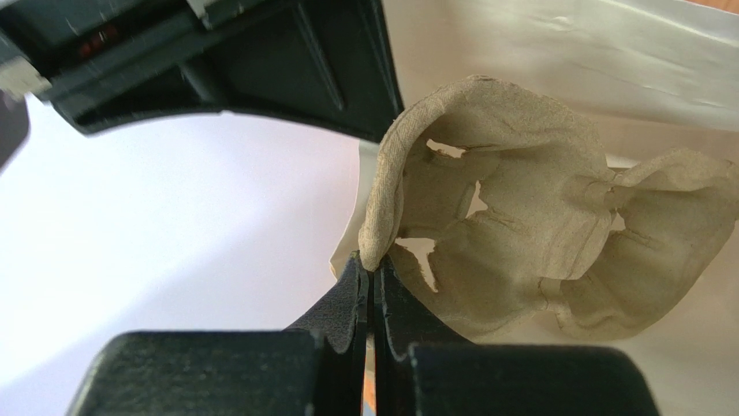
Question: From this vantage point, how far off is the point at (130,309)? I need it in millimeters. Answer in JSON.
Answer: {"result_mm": 632}

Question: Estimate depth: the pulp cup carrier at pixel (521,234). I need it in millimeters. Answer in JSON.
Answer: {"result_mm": 175}

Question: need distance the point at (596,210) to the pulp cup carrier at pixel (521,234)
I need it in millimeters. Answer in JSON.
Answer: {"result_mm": 33}

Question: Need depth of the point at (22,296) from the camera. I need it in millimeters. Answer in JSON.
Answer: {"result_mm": 547}

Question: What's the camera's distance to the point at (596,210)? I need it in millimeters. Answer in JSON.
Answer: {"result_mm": 164}

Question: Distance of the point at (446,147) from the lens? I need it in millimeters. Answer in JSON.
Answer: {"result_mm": 158}

